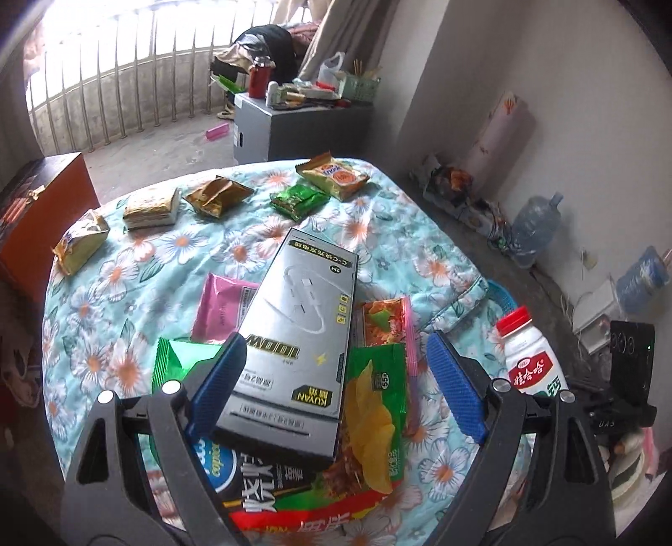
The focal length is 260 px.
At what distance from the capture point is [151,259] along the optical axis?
23.0cm

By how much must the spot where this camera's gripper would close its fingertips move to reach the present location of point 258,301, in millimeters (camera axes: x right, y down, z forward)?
(-59, -9, 53)

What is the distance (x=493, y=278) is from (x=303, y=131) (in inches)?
43.59

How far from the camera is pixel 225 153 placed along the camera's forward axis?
126.9cm

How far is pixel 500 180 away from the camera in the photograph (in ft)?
4.416

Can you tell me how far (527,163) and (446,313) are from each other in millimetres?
1505

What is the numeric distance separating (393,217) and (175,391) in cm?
34.9

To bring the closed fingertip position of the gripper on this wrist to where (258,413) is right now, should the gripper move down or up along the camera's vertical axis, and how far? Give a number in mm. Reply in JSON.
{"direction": "down", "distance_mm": 47}

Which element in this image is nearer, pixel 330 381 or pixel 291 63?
pixel 330 381

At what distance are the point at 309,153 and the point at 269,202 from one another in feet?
2.657

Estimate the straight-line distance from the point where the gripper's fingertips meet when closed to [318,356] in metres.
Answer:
0.042

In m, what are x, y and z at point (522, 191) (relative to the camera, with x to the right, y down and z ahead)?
(1.147, -0.468, 1.257)

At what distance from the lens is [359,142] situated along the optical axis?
1.215 metres

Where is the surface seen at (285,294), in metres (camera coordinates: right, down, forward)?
(-0.041, 0.021, 0.196)

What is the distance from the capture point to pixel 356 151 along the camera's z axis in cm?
125.5

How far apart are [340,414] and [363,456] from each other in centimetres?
6.3

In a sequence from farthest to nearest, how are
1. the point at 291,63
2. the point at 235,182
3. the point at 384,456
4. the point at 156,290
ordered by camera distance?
the point at 291,63, the point at 235,182, the point at 156,290, the point at 384,456

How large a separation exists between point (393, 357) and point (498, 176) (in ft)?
5.325

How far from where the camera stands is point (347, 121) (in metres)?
1.039

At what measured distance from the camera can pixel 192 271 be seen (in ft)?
0.776

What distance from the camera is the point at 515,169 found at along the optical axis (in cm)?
123.6

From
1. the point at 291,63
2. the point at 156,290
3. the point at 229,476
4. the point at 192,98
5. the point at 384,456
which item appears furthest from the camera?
the point at 192,98

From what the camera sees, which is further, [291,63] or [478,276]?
[291,63]

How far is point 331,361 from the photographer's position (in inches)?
6.41

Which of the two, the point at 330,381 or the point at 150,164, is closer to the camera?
the point at 330,381

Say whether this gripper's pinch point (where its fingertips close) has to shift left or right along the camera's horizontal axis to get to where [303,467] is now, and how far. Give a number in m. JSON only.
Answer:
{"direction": "left", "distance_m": 0.020}

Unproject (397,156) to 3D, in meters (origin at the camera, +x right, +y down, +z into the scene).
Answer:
(0.329, -0.607, 1.308)
